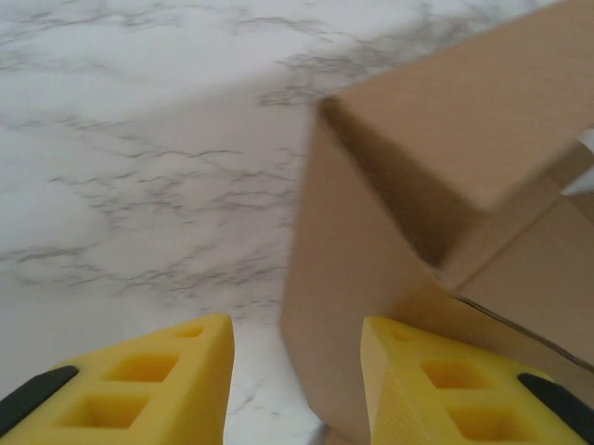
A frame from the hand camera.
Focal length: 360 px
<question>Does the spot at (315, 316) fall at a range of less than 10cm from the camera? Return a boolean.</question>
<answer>False</answer>
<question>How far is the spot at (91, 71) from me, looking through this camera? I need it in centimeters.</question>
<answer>Maybe 27.2cm.</answer>
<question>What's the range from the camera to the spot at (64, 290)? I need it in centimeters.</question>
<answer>The spot at (64, 290) sits about 20.1cm away.</answer>
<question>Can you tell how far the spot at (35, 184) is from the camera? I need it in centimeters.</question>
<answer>Roughly 22.4cm from the viewpoint.</answer>
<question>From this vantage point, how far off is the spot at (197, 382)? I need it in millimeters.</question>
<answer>That's 64mm.</answer>
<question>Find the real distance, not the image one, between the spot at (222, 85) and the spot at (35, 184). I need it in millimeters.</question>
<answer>It comes to 151mm.</answer>
